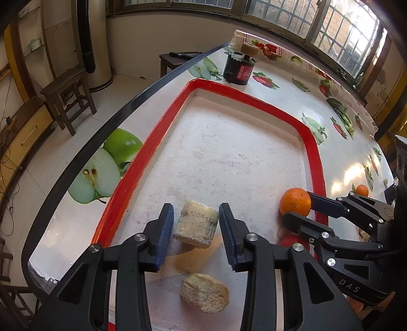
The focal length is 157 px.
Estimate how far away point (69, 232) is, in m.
0.10
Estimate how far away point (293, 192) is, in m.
0.14
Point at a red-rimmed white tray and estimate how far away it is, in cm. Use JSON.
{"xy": [312, 143], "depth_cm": 19.0}
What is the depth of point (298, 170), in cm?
18.4
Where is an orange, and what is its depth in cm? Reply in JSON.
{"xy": [295, 202], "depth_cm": 12.9}
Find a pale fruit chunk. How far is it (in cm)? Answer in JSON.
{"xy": [196, 226], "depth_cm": 10.0}
